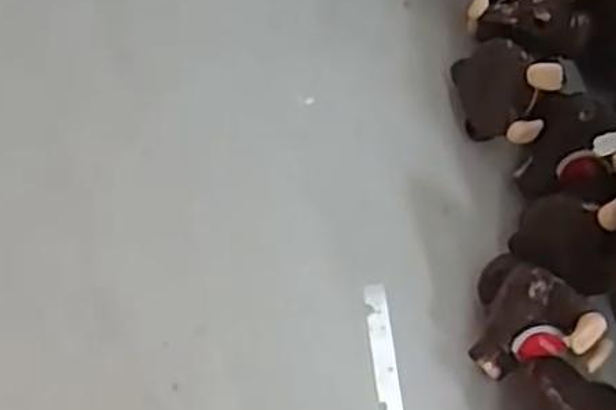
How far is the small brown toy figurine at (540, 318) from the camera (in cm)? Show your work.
Edges: (469, 349), (611, 348)
Real span: about 2.7 cm
Span in the image = sqrt((611 - 469)^2 + (349 - 348)^2) = 142 px
Focal length: about 870 px
Depth = focal length * real span / span in the image = 870 * 2.7 / 142 = 16.5 cm
